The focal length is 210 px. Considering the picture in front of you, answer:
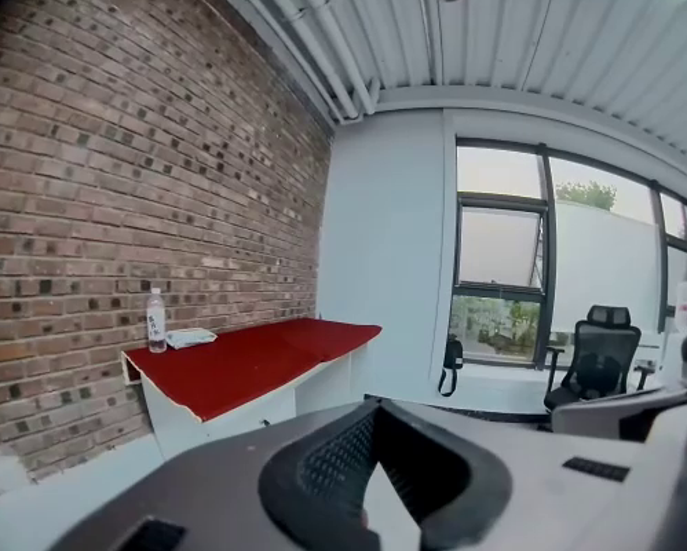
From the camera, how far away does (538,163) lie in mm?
1433

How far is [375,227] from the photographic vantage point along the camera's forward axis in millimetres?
1701

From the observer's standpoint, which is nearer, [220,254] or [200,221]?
[200,221]

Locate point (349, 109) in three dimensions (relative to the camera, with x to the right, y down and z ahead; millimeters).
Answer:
(7, -1448, 1595)

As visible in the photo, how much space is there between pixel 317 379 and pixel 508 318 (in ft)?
5.548

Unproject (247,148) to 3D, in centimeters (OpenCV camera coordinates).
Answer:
(-55.7, -72.8, 108.0)

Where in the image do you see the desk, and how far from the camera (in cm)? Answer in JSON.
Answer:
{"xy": [252, 358], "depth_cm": 66.7}

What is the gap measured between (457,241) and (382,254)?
27.64 inches

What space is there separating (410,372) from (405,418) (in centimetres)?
165.2

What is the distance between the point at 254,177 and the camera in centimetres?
115.9

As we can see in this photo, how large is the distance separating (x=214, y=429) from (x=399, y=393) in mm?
1511

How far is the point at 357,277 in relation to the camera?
1.723 meters

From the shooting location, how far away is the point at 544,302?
1.308 metres

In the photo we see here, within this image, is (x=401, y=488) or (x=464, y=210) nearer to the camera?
(x=401, y=488)

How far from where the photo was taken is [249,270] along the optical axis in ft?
3.886

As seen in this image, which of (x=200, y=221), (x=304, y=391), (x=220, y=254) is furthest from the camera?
(x=304, y=391)

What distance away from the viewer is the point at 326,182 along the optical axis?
6.318 ft

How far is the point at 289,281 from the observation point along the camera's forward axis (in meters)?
1.525
